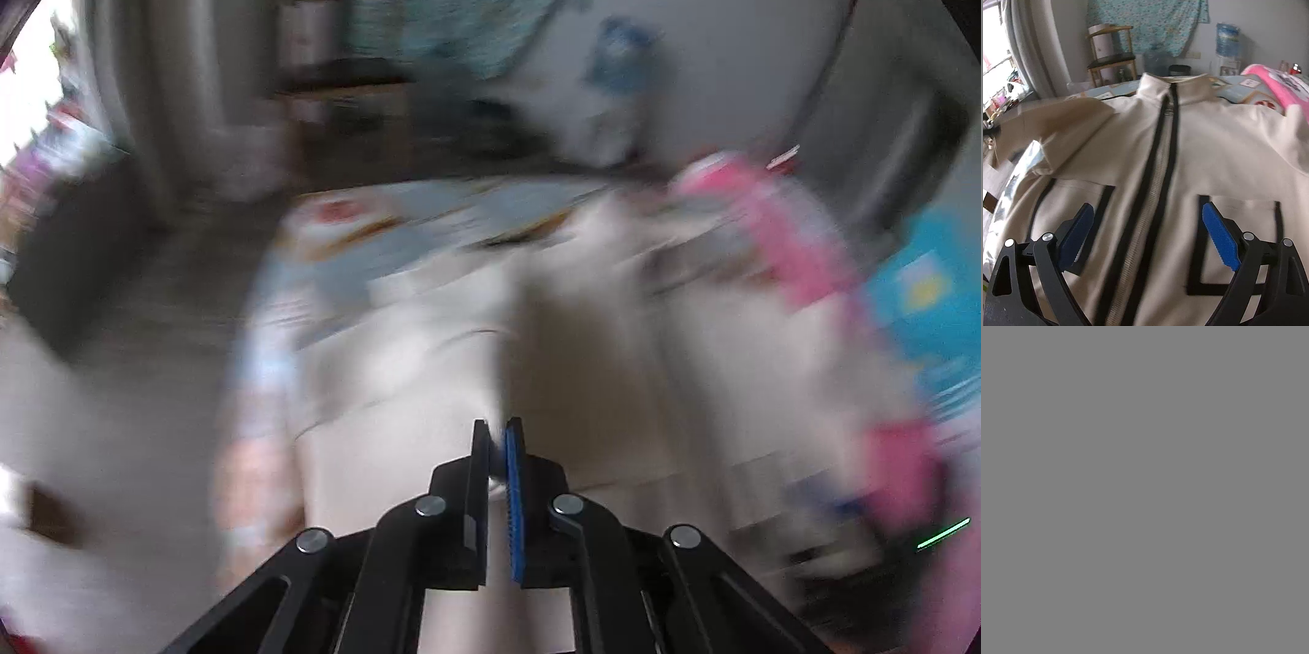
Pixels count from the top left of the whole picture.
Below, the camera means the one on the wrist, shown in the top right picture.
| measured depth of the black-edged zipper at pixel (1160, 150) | 20.5 centimetres |
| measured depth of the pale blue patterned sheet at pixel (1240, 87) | 30.6 centimetres |
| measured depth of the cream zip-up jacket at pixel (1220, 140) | 20.9 centimetres |
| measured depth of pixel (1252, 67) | 39.6 centimetres |
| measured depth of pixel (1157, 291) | 10.0 centimetres |
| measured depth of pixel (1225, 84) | 33.6 centimetres |
